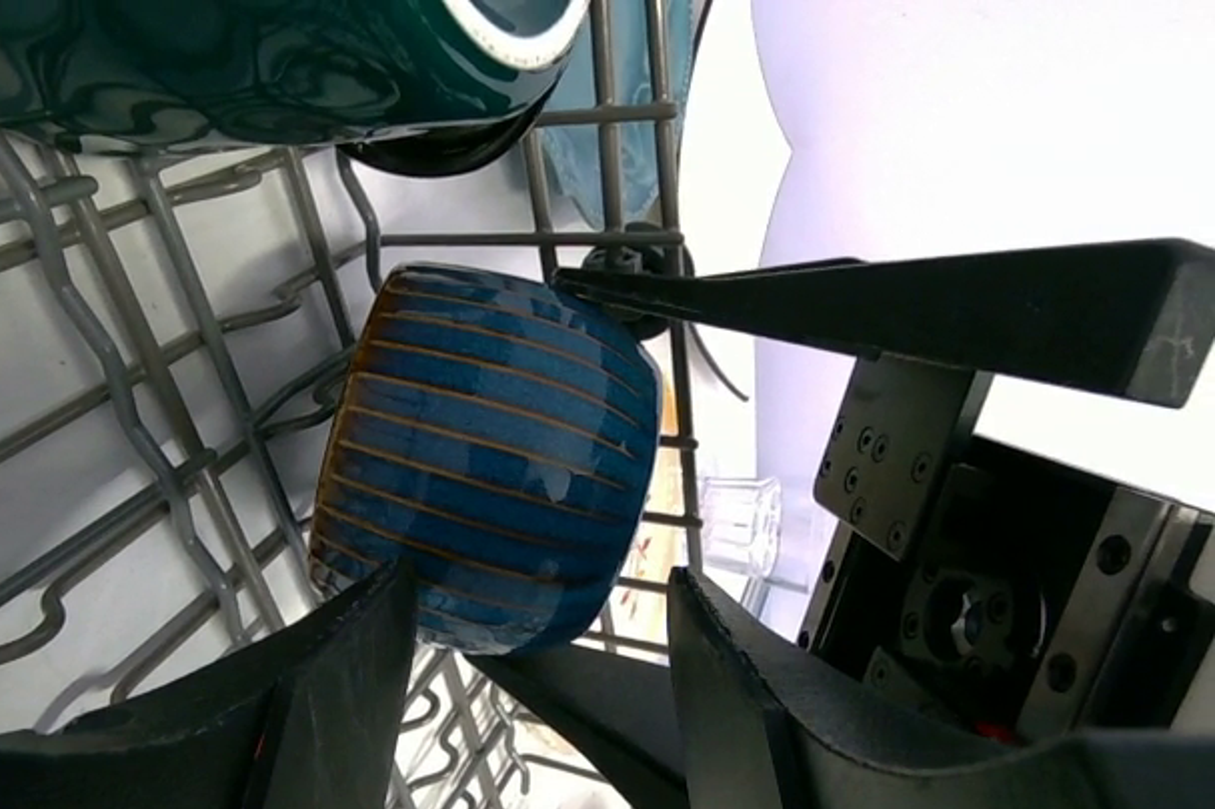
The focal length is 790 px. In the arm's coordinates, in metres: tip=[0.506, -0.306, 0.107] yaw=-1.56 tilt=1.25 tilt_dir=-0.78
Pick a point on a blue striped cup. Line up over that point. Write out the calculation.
Blue striped cup: pixel (497, 429)
Where the gripper would land: (501, 573)
Gap right in the picture ~ 0.000 m
Gap up in the picture ~ 0.028 m
Picture right, in the arm's axes = (cos(yaw), sin(yaw)) = (cos(-1.56), sin(-1.56)) = (0.011, -1.000)
Picture up, in the arm's axes = (-sin(yaw), cos(yaw)) = (1.000, 0.011)
Move = gap right * picture right + gap up * picture up = 0.000 * (0.011, -1.000) + 0.028 * (1.000, 0.011) = (0.028, 0.000) m
Goal = tip + move = (0.506, -0.306) + (0.028, 0.000) = (0.534, -0.306) m
Distance to move = sqrt(0.028**2 + 0.000**2) = 0.028 m
Lined up before the move (within 0.02 m)? 0.028 >= 0.02, so no
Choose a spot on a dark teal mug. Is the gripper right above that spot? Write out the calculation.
Dark teal mug: pixel (79, 75)
Where the gripper would land: (501, 573)
Gap right in the picture ~ -0.050 m
Gap up in the picture ~ 0.082 m
Picture right, in the arm's axes = (cos(yaw), sin(yaw)) = (cos(-1.56), sin(-1.56)) = (0.011, -1.000)
Picture up, in the arm's axes = (-sin(yaw), cos(yaw)) = (1.000, 0.011)
Move = gap right * picture right + gap up * picture up = -0.050 * (0.011, -1.000) + 0.082 * (1.000, 0.011) = (0.081, 0.051) m
Goal = tip + move = (0.506, -0.306) + (0.081, 0.051) = (0.587, -0.255) m
Distance to move = sqrt(0.081**2 + 0.051**2) = 0.096 m
Lined up (within 0.02 m)? 0.096 >= 0.02, so no
